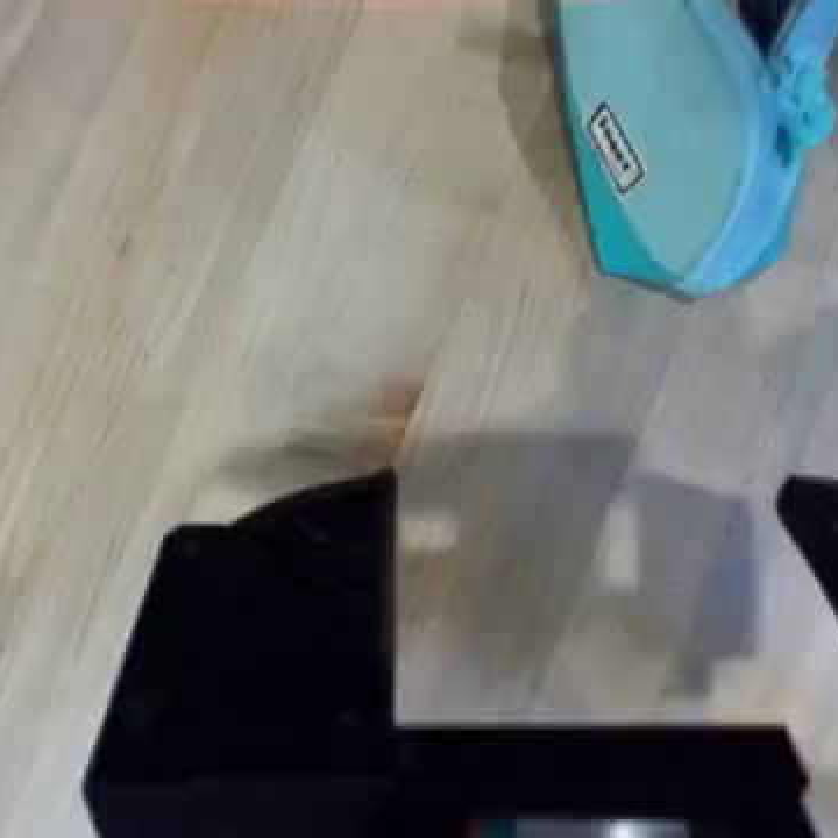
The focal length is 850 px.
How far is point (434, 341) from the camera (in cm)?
36.4
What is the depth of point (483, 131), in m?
0.372
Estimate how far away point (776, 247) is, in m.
0.343
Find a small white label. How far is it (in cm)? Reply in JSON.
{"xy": [620, 159], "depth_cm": 32.8}
